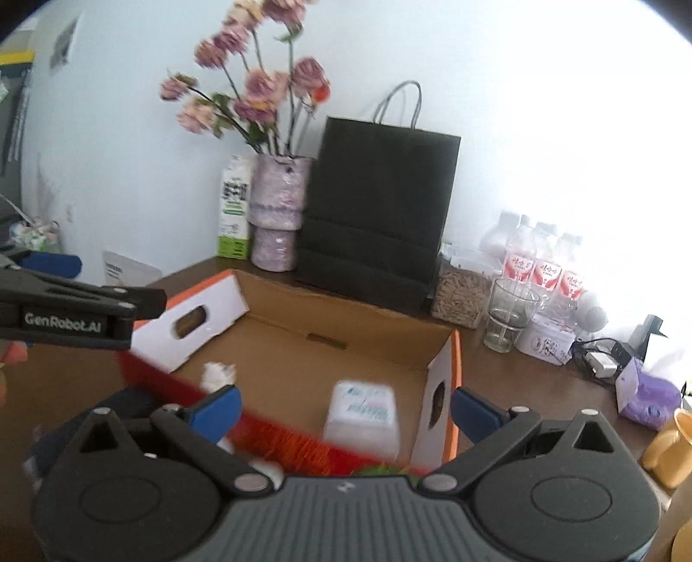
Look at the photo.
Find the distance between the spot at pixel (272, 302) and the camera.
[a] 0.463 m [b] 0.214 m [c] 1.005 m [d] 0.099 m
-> [a]
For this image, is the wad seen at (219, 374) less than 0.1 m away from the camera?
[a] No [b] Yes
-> [a]
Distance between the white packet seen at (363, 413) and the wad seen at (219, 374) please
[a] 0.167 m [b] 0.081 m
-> [a]
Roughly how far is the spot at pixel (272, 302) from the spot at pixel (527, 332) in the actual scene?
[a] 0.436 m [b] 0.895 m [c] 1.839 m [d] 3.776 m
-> [a]
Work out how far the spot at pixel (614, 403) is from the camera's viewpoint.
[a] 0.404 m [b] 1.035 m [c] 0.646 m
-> [a]
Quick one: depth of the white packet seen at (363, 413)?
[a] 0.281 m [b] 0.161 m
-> [a]
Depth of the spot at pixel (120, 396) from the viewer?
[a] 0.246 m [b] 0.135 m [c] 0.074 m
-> [a]
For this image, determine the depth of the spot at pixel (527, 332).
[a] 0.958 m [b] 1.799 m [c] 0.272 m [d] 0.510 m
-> [d]
